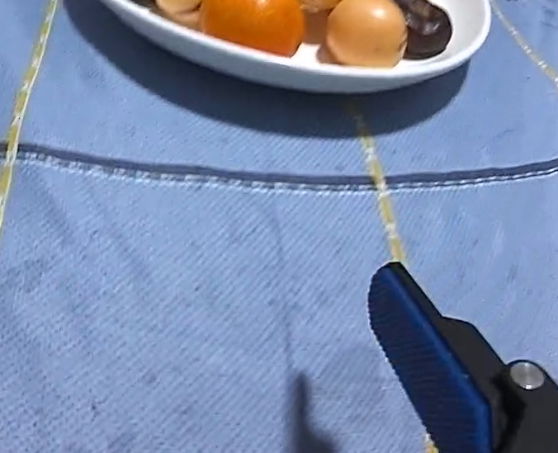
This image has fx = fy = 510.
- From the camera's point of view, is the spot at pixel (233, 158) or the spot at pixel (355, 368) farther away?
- the spot at pixel (233, 158)
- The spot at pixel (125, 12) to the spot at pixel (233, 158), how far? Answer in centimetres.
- 8.0 cm
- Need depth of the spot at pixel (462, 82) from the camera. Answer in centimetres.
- 27.6 cm
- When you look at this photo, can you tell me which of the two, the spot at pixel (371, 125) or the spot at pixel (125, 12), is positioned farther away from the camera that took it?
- the spot at pixel (371, 125)
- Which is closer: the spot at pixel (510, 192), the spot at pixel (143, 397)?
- the spot at pixel (143, 397)
